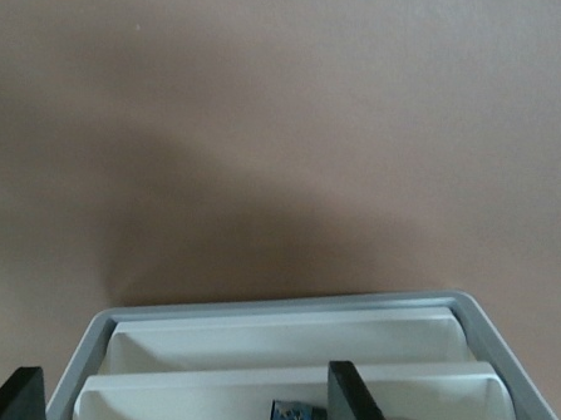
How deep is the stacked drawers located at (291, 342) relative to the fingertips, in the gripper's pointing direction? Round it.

The approach-axis offset between the TCP and the stacked drawers located at (291, 342) is 18 cm.

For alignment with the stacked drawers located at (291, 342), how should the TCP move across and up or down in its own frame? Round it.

To center the stacked drawers located at (291, 342) on the tool axis, the gripper moves 6 cm right and 6 cm down.

